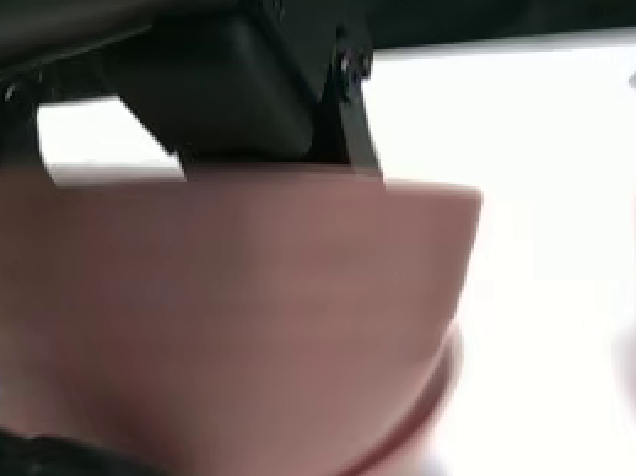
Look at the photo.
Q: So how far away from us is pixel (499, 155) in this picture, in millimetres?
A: 452 millimetres
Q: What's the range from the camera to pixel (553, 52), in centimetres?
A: 61 centimetres
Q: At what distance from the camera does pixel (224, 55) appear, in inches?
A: 4 inches
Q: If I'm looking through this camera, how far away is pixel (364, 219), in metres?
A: 0.14 metres
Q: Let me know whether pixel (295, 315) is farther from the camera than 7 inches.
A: no
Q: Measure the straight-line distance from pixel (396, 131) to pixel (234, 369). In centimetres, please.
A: 35 centimetres
